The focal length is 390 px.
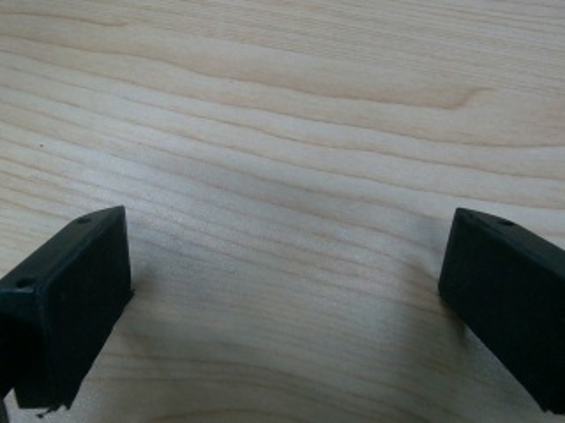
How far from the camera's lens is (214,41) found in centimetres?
14.2

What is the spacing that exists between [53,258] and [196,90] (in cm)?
8.6

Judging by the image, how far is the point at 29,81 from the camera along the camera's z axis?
0.127 meters

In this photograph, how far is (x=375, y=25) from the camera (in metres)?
0.152

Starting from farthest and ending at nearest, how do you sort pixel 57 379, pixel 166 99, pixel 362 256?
1. pixel 166 99
2. pixel 362 256
3. pixel 57 379

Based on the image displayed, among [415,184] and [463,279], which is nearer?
[463,279]

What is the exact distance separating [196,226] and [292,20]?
3.72 inches

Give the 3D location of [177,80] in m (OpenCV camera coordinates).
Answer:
(-0.037, -0.046, 0.132)

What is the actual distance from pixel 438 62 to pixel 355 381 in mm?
114

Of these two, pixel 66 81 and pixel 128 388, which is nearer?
pixel 128 388

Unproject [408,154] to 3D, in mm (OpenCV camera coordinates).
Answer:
(39, -18, 124)

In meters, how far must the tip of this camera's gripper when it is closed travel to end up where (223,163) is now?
0.027

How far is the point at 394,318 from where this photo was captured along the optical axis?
100 mm

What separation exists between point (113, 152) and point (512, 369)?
114 mm

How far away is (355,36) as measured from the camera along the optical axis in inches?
5.84

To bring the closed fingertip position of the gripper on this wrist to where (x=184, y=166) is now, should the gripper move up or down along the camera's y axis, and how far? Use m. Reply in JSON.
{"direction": "up", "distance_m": 0.020}

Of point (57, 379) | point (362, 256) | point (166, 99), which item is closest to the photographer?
point (57, 379)

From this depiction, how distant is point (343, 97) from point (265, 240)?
0.195 feet

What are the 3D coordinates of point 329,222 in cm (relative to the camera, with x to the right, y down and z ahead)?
(1.3, 0.3, 11.1)

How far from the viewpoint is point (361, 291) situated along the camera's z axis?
10.2cm

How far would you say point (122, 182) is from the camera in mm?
112

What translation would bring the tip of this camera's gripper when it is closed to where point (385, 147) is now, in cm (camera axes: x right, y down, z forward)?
(3.4, -2.7, 1.2)

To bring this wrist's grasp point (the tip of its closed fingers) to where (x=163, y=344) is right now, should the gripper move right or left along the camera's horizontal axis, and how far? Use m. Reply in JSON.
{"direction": "left", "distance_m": 0.027}

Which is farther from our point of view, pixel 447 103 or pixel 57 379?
pixel 447 103

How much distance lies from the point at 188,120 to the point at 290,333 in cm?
7.5

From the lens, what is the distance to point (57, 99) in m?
0.125

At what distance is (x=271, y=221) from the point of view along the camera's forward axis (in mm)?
110
